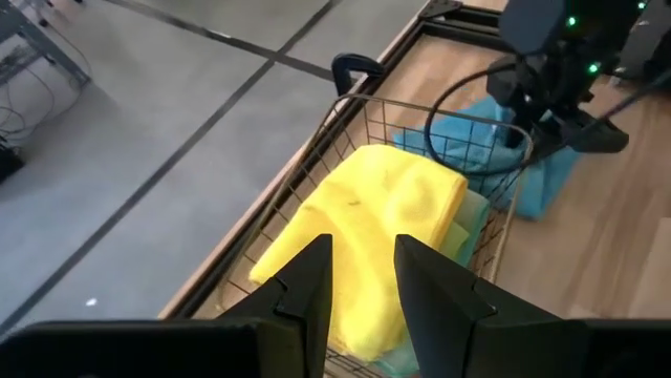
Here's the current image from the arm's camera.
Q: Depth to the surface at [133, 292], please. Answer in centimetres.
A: Somewhere near 150.7 centimetres.
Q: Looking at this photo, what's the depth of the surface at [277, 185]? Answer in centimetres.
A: It's 51.4 centimetres away.
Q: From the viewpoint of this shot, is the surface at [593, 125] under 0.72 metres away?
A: Yes.
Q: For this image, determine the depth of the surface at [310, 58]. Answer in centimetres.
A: Maybe 211.1 centimetres.
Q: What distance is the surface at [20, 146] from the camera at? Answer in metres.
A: About 2.267 metres from the camera.
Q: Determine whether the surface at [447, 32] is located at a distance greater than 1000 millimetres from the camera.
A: No.
